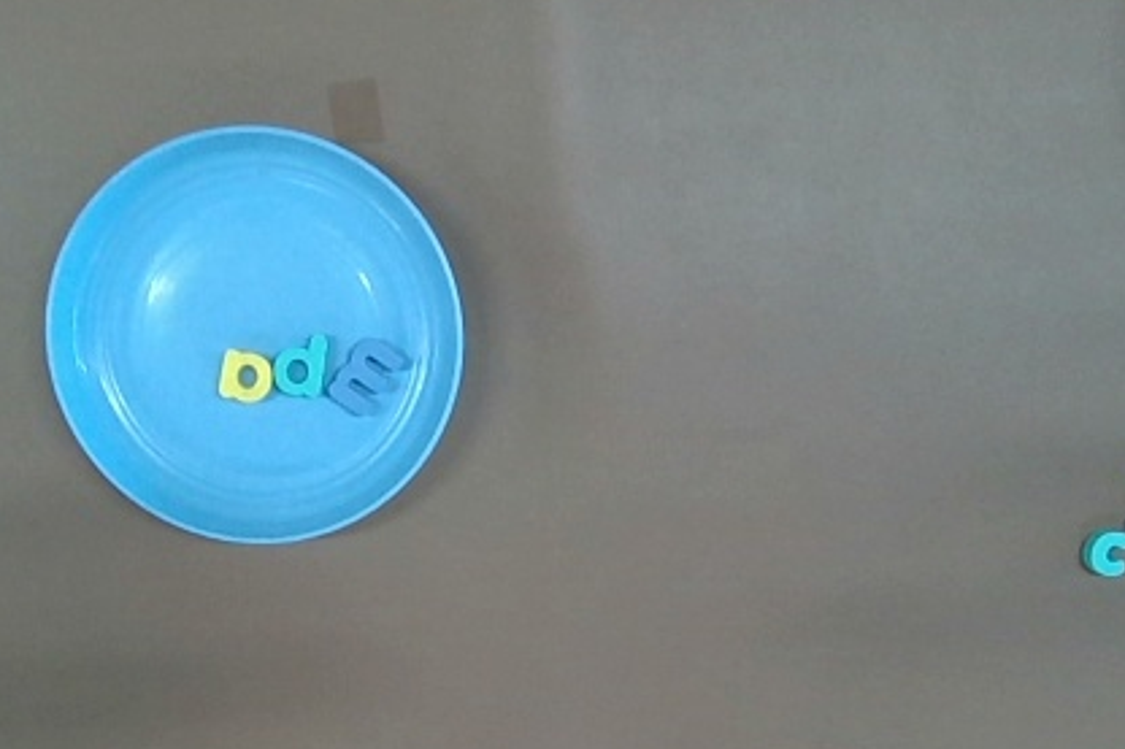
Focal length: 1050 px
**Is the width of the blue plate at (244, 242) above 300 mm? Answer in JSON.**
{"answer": false}

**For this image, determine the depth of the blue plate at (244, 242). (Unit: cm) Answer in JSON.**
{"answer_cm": 51.0}

